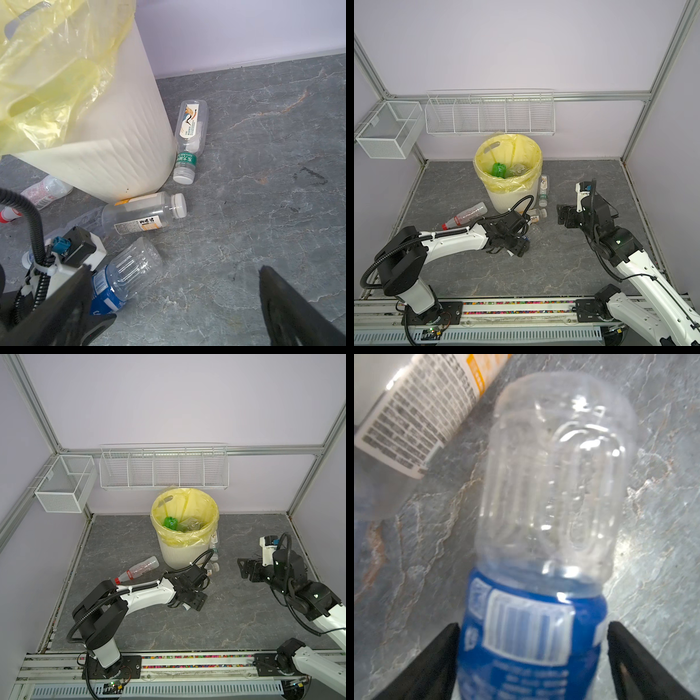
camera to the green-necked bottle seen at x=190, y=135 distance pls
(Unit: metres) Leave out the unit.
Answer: 0.377
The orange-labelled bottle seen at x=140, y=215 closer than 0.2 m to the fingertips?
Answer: No.
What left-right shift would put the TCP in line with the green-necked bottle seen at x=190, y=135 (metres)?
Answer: right by 0.034
